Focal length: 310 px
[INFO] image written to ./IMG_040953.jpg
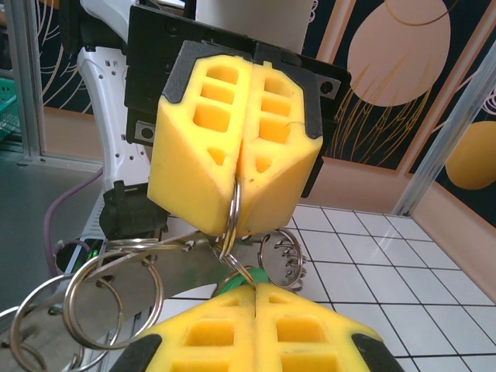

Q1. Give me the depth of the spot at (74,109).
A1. Its depth is about 66.6 centimeters.

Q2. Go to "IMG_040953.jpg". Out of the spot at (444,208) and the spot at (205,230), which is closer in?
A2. The spot at (205,230), it seems.

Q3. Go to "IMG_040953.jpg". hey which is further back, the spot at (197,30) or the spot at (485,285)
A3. The farther one is the spot at (485,285).

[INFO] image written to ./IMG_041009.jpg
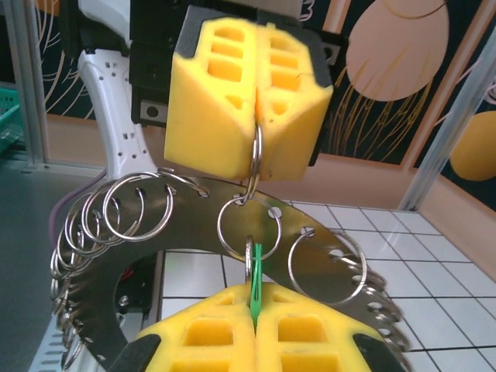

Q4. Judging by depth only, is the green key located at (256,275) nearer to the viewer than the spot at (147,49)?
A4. yes

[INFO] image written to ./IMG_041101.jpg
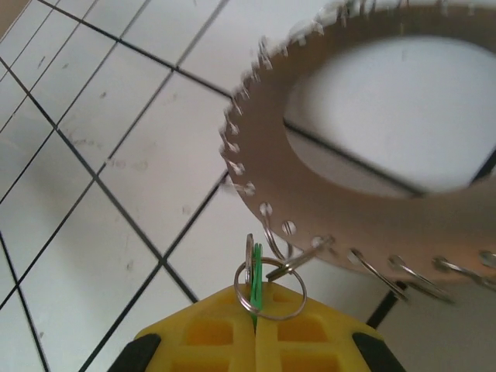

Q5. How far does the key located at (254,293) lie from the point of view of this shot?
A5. 8.1 centimeters from the camera.

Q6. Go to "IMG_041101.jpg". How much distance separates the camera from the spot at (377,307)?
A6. That's 11.5 centimeters.

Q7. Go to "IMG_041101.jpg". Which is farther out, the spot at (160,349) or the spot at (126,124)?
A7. I think the spot at (126,124).

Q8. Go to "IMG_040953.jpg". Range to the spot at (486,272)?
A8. Somewhere near 71.3 centimeters.

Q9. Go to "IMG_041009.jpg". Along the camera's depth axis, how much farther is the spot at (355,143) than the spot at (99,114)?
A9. My estimate is 40.1 centimeters.

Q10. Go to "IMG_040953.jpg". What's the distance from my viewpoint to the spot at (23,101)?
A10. Roughly 62.1 centimeters.

